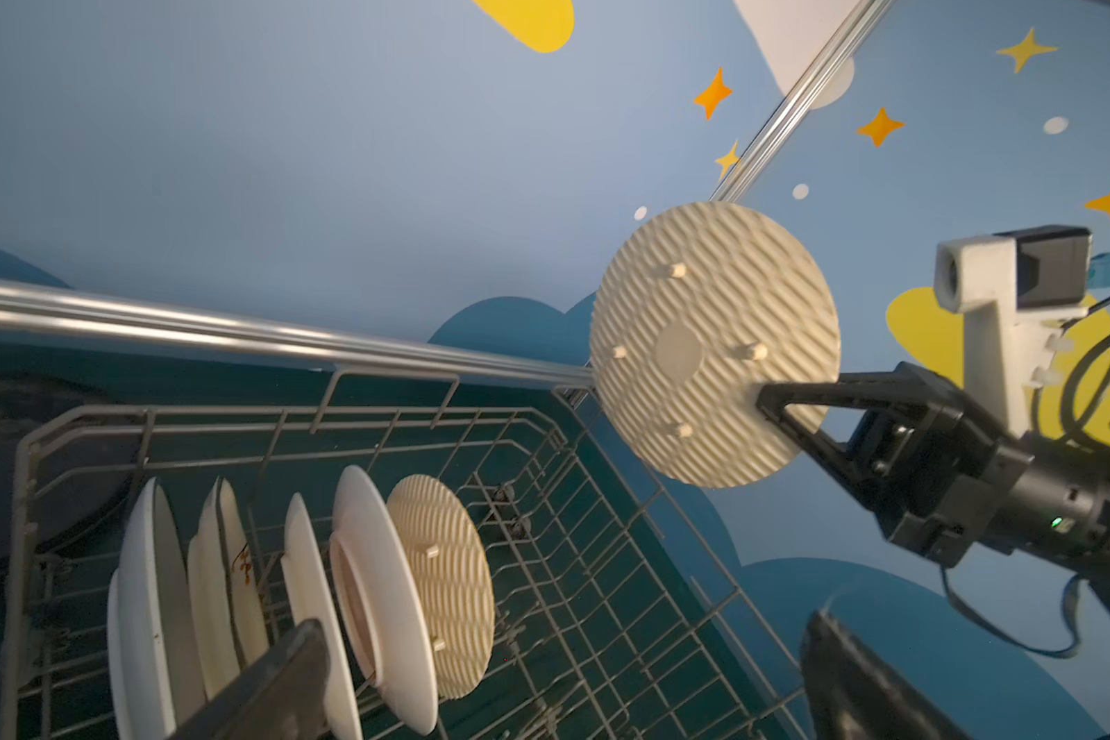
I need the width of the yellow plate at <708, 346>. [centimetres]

approximately 13.9 cm

